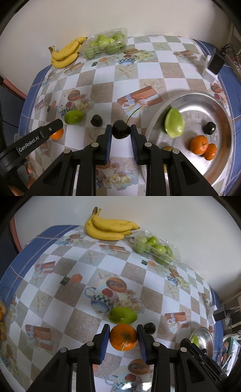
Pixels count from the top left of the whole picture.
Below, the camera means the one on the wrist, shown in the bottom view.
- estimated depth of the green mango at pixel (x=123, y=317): 7 in
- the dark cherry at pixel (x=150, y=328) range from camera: 7 in
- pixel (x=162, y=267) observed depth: 12 in
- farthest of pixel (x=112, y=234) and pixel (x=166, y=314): pixel (x=112, y=234)
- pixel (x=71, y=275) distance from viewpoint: 8 in
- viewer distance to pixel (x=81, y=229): 12 in
